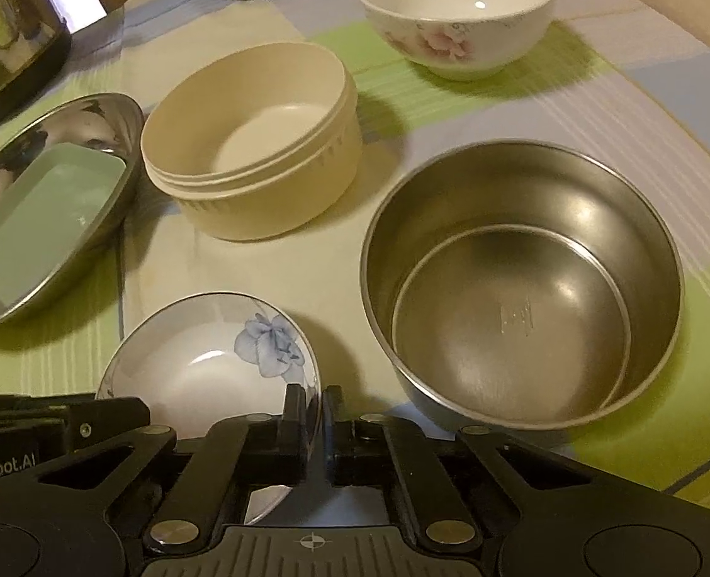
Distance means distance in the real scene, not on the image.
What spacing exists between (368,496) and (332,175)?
14.4cm

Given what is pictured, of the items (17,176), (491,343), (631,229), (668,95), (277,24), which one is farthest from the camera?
(277,24)

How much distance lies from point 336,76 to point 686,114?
0.22 meters

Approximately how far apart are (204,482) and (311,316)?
138 millimetres

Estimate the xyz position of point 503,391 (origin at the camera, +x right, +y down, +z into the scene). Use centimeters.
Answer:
(5.7, 3.9, 17.2)

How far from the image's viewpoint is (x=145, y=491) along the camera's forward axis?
68 mm

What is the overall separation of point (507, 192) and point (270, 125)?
0.523 feet

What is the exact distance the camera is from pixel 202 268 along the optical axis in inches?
9.13

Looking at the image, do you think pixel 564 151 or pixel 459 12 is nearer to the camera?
pixel 564 151

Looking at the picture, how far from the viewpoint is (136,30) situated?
1.452 ft

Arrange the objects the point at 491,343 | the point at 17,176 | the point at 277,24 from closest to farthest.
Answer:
the point at 491,343
the point at 17,176
the point at 277,24

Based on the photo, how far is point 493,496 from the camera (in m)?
0.07

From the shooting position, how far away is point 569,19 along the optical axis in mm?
296

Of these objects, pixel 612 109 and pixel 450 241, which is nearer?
pixel 450 241

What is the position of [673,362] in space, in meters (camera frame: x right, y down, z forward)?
(0.133, 0.030, 0.161)

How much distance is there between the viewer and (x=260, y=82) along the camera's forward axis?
268 mm

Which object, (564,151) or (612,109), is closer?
(564,151)

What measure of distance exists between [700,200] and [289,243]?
0.720ft

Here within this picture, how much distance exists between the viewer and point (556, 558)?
5.1 centimetres

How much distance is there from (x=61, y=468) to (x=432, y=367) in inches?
5.56

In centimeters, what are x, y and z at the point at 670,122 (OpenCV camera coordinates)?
(19.4, -9.8, 22.6)

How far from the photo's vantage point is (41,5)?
38.7 centimetres

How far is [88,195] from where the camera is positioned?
284mm
